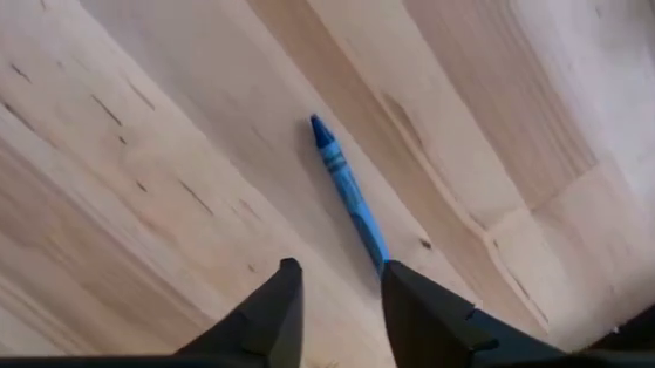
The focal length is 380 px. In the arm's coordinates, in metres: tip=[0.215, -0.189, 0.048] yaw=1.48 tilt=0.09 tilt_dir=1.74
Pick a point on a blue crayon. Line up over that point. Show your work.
Blue crayon: at (348, 195)
Spot straight below the gripper: (324, 208)
Offset right in the picture ≈ 0.010 m
Offset up in the picture ≈ 0.007 m
Picture right, in the arm's axes = (cos(yaw), sin(yaw)) = (cos(1.48), sin(1.48)) = (0.091, 0.996)
Picture up, in the arm's axes = (-sin(yaw), cos(yaw)) = (-0.996, 0.091)
Move = offset right × picture right + offset up × picture up = 0.010 × (0.091, 0.996) + 0.007 × (-0.996, 0.091) = (-0.006, 0.011) m
Goal = tip + move = (0.215, -0.189) + (-0.006, 0.011) = (0.209, -0.178) m
Length of the move = √((-0.006)² + 0.011²) = 0.013 m
Lined up already (within 0.02 m)? 0.013 < 0.02, so yes
